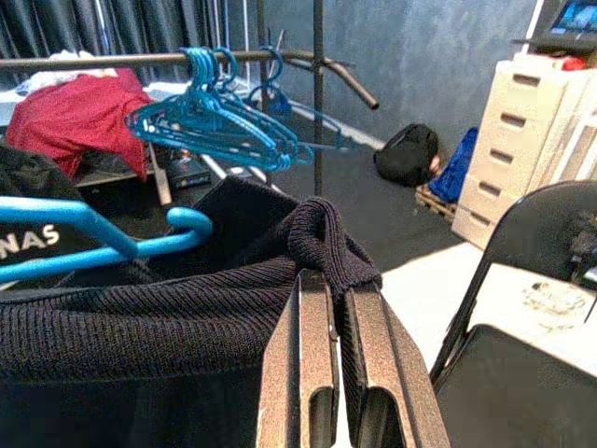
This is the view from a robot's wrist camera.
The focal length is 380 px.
The actual distance between the black folding chair @ (532, 233) and the point at (556, 186) is close to 4 in.
Along the camera's viewing axis, the black folding chair @ (532, 233) is 27 in out.
The camera sees the point at (237, 330) at a depth of 4 in.
